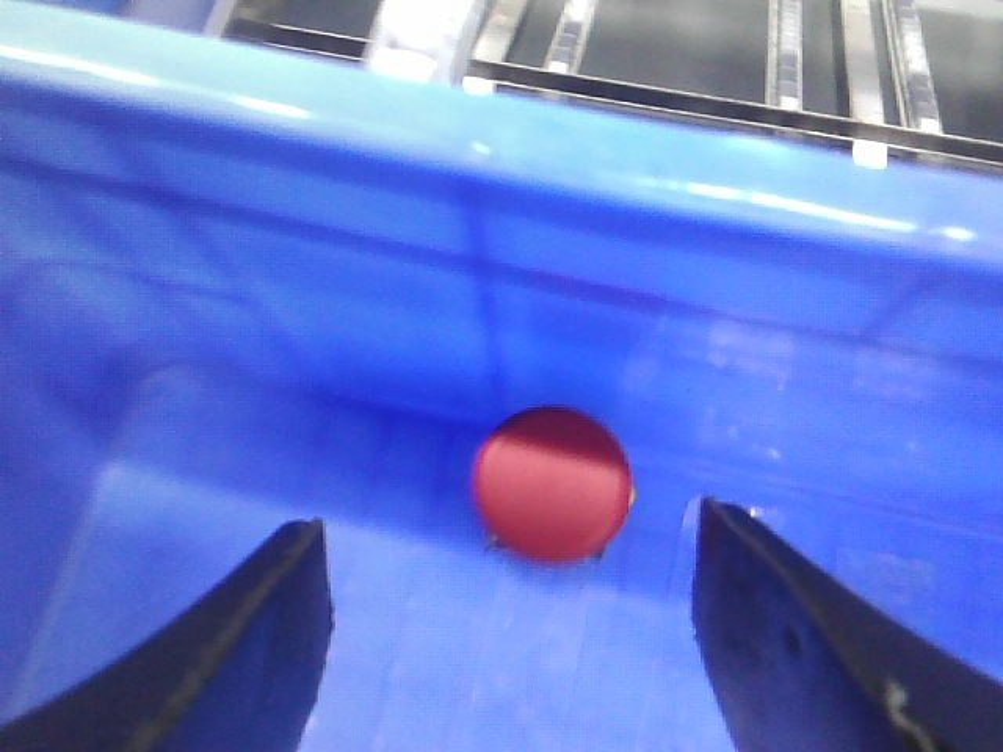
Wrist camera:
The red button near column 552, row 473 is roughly 3.7 centimeters across.
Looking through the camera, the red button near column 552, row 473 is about 17.9 centimeters away.
